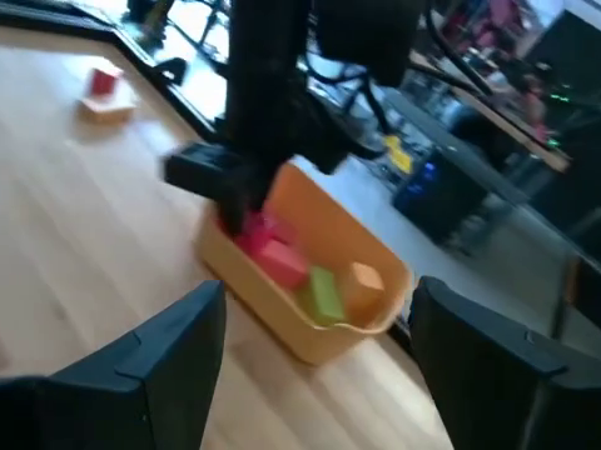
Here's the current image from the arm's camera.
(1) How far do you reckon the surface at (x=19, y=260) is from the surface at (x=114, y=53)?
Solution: approx. 43.7cm
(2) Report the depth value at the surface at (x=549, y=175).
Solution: approx. 271.5cm
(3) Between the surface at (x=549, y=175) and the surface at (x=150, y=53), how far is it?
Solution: approx. 279.0cm
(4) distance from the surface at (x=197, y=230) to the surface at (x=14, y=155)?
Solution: approx. 18.4cm
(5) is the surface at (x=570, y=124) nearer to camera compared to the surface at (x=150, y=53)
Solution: nope
